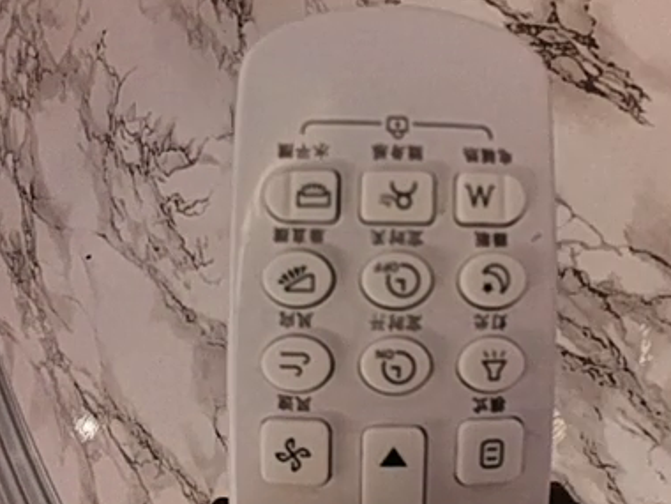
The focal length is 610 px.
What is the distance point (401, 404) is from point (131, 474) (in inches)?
11.30

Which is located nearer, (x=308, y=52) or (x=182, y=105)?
(x=308, y=52)

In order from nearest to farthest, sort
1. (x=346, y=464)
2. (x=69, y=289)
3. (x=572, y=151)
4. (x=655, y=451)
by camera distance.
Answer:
(x=346, y=464), (x=655, y=451), (x=572, y=151), (x=69, y=289)

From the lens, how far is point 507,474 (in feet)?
0.25

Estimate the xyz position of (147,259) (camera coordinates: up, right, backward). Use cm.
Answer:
(-0.5, -10.3, -32.2)

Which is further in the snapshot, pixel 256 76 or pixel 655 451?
pixel 655 451

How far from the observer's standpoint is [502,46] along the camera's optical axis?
0.08m

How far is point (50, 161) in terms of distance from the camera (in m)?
0.39

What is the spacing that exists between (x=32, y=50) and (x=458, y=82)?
0.46m

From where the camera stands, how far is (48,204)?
0.38 meters

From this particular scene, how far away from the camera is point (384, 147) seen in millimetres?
81

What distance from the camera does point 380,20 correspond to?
8.2 centimetres

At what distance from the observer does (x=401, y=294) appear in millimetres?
79

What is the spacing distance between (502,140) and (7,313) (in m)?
0.42

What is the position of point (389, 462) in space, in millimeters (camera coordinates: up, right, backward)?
(-28, 7, -77)

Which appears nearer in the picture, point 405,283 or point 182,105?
point 405,283

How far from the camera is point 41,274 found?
1.242 feet

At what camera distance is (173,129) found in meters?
0.32

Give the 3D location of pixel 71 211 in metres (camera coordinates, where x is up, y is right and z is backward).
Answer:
(0.024, -0.170, -0.366)

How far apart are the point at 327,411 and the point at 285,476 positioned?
0.035ft

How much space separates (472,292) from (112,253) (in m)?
0.30

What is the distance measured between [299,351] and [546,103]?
0.161 ft

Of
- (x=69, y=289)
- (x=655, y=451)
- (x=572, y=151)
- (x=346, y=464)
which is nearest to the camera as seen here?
(x=346, y=464)
